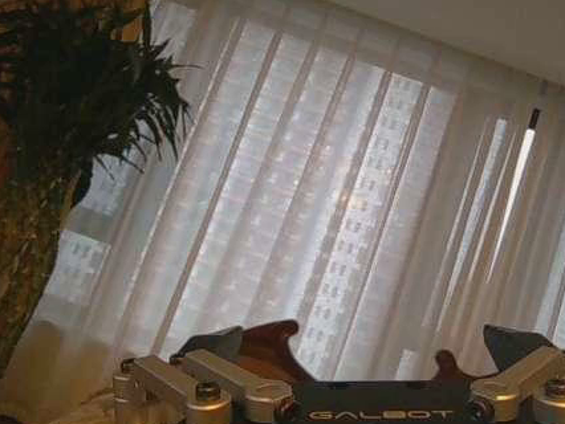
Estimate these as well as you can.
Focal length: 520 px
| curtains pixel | 369,349 |
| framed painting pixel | not in view |
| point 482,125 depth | 2.48 metres |
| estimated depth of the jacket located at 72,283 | not found |
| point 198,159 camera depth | 2.51 metres |
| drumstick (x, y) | not visible |
